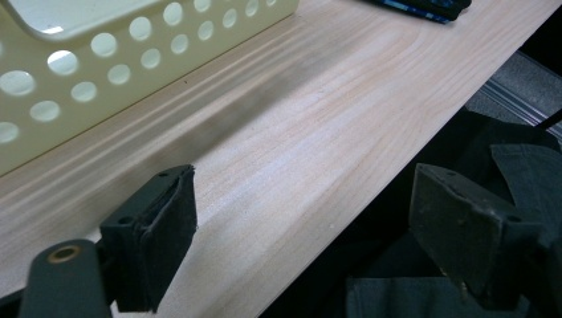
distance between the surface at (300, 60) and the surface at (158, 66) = 7.7cm
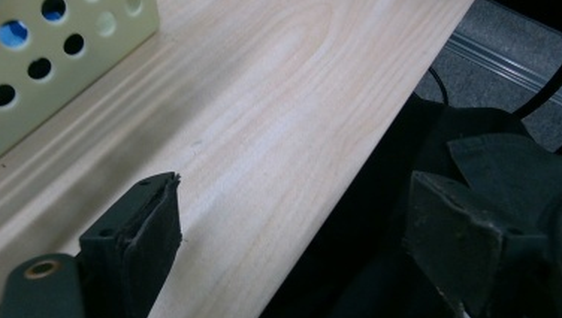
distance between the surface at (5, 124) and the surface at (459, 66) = 130.6cm
